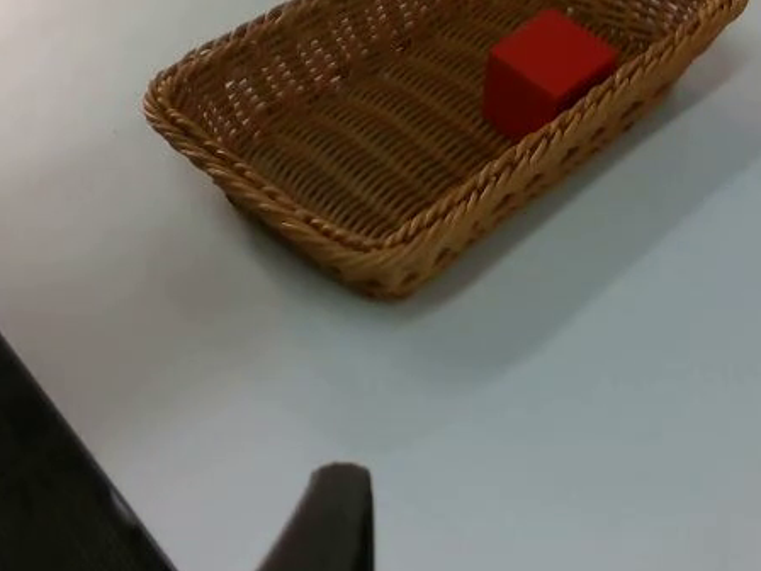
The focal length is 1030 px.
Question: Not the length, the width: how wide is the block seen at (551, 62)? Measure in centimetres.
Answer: about 6.8 cm

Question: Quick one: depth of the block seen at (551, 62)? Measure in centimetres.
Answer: about 51.7 cm

